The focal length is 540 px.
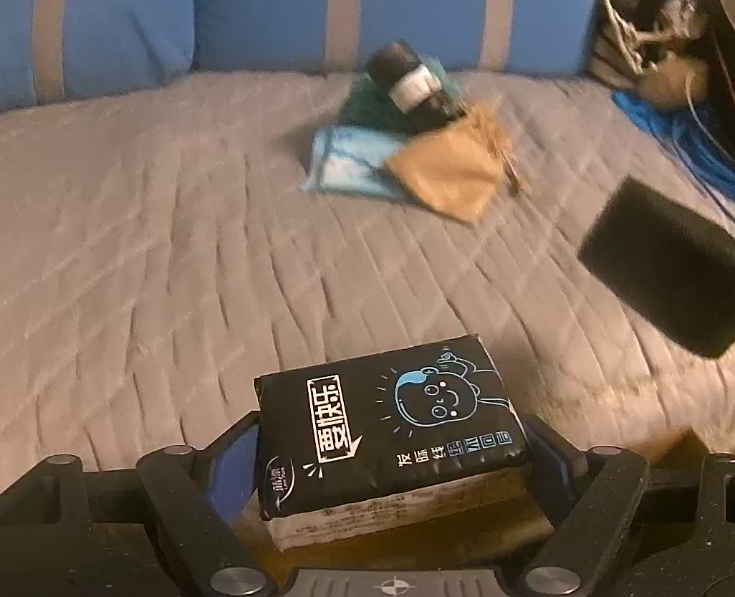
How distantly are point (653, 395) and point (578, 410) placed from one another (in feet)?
0.224

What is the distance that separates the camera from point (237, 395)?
0.945 feet

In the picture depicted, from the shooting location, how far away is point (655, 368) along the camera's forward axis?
1.113 feet

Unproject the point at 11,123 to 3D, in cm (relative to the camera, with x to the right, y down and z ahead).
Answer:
(-44.2, -21.4, 52.4)

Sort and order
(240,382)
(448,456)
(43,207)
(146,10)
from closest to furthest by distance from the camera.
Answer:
(448,456), (240,382), (43,207), (146,10)

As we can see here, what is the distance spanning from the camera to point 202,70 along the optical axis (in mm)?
624

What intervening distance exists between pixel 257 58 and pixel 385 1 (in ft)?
0.580

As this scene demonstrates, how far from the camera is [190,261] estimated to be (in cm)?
36.3

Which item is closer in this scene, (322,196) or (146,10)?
(322,196)

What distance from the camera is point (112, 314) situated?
1.045ft

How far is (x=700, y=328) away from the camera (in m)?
0.182

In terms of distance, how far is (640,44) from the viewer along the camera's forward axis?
63.7 centimetres

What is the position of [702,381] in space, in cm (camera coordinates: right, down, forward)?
(25.0, 6.3, 33.9)

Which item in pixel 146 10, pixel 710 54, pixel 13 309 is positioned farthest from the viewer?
pixel 710 54

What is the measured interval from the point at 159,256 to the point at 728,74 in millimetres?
701

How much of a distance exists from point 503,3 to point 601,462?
2.293ft

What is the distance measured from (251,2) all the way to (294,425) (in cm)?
61.2

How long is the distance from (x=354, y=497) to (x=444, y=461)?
0.069 feet

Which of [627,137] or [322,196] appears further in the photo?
[627,137]

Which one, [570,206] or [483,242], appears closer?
[483,242]

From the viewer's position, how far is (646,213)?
0.181 m

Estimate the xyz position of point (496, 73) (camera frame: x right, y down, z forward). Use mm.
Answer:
(178, -314, 681)

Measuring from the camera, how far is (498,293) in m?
0.362
